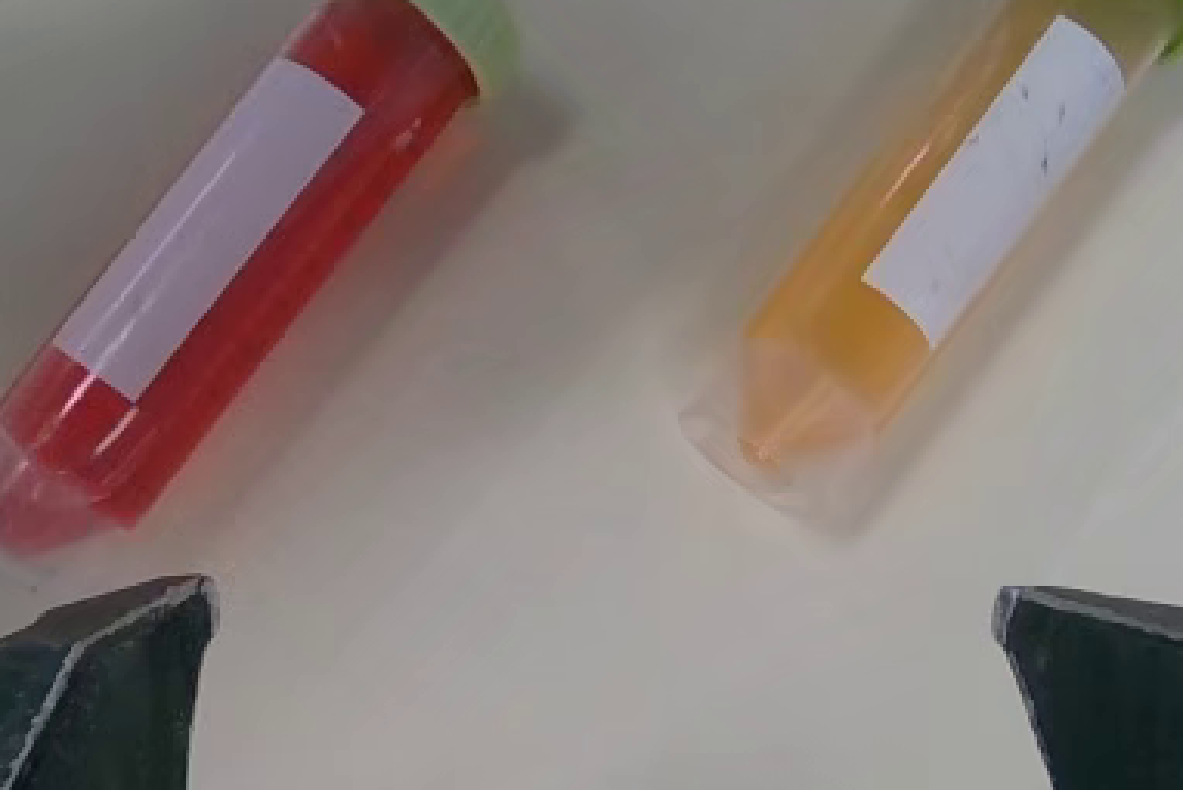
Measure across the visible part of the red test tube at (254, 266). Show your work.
Real size ~ 2.6 cm
Opposite edges: (161, 198), (306, 304)
Size in the image = sqrt((306 - 161)**2 + (304 - 198)**2) = 180 px
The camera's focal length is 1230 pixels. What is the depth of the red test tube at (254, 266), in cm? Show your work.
Depth = focal length * real size / size in the image = 1230 * 2.6 / 180 = 17.8 cm
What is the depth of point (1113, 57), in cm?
19.8
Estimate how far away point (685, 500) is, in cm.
20.9
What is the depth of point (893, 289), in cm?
19.0
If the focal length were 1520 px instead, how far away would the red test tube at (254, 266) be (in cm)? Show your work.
Depth = focal length * real size / size in the image = 1520 * 2.6 / 180 = 22.0 cm
